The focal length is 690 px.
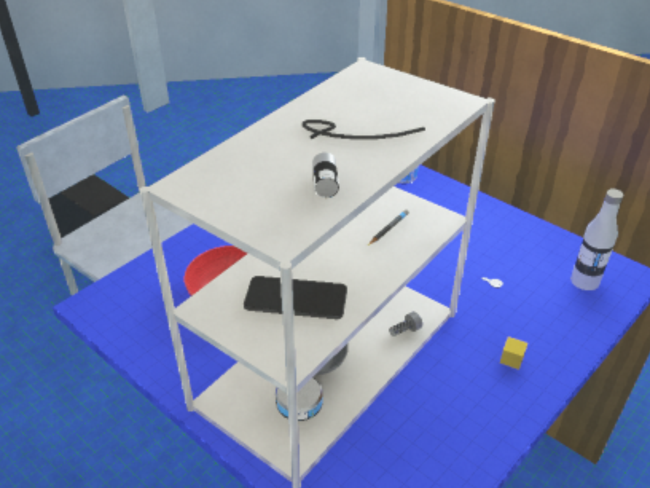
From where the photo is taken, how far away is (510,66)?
173.5 cm

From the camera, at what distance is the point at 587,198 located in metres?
1.77

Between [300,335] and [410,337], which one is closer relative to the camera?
[300,335]

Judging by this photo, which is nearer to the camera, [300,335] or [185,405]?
[300,335]

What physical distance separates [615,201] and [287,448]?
2.580 feet

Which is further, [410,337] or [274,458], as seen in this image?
[410,337]

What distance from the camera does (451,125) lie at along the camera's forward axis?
3.474 feet

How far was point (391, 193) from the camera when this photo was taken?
1329 millimetres

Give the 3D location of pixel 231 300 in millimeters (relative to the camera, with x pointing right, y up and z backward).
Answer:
(-151, -92, -1102)

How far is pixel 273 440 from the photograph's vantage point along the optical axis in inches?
46.20

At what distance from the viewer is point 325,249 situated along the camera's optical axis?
3.940 ft

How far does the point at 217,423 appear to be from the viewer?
120.1 cm

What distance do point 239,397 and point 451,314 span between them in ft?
1.55

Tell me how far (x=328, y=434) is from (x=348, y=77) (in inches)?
24.21

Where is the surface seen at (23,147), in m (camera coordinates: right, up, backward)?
(-0.925, 0.295, -2.087)

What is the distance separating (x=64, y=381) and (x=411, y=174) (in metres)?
1.51

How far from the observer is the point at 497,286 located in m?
1.49
